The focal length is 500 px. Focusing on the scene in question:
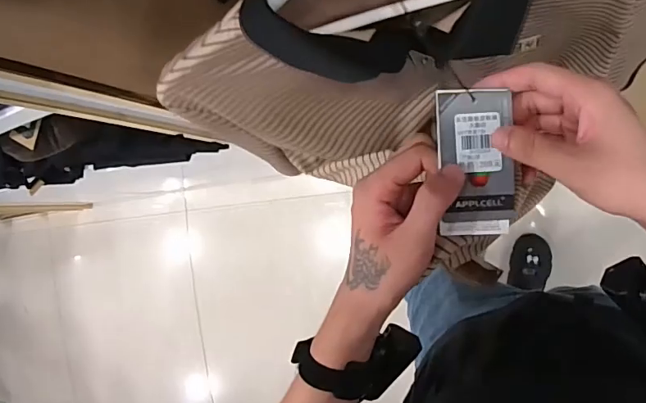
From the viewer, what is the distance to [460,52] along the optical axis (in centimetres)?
33.1

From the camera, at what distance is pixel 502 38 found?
12.39 inches

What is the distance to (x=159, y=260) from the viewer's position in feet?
5.912

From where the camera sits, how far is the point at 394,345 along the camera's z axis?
406mm

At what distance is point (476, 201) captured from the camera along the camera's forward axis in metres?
0.329

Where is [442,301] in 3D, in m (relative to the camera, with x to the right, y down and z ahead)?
(0.165, 0.141, 0.682)

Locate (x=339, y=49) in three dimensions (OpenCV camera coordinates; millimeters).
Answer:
(10, -110, 351)

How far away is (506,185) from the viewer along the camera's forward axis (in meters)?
0.320

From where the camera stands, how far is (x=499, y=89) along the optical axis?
0.310m

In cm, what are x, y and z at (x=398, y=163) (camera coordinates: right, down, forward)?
(5.0, -2.6, 33.3)

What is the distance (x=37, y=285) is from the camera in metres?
2.017

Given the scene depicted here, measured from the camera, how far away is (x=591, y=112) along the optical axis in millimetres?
261
